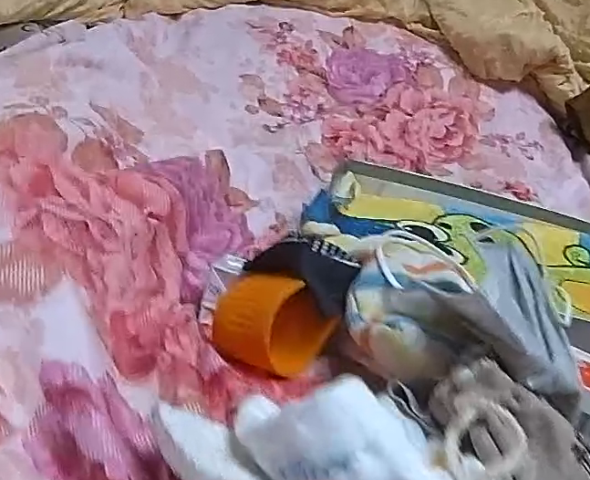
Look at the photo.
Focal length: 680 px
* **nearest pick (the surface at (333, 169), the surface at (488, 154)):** the surface at (333, 169)
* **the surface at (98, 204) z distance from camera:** 40 centimetres
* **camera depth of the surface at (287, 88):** 87 centimetres
